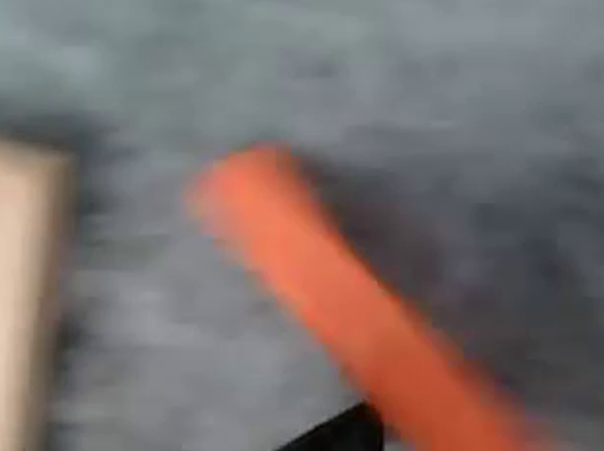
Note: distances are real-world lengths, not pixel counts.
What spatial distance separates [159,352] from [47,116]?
0.04 metres

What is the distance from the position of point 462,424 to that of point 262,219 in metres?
0.04

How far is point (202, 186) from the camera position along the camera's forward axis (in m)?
0.12

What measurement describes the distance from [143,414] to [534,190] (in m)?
0.06

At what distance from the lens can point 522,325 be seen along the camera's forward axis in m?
0.12

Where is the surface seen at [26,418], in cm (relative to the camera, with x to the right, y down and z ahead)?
(-3.7, 2.6, 12.4)

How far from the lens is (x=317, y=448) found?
112 millimetres

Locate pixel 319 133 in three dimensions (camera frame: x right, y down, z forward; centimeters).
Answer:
(0.2, -1.2, 11.6)

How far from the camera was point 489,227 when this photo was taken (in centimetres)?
11.6

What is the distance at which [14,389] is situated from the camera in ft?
0.40

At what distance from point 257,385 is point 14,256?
0.04 m

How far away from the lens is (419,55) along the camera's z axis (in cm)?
11.2

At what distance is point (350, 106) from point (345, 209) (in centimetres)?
1.4

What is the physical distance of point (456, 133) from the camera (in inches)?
4.46

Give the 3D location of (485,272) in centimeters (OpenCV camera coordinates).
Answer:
(2.5, 0.6, 11.8)

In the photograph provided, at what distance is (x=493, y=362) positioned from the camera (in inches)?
4.76

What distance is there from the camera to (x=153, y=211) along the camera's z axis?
12.2 cm

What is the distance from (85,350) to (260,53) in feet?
0.16
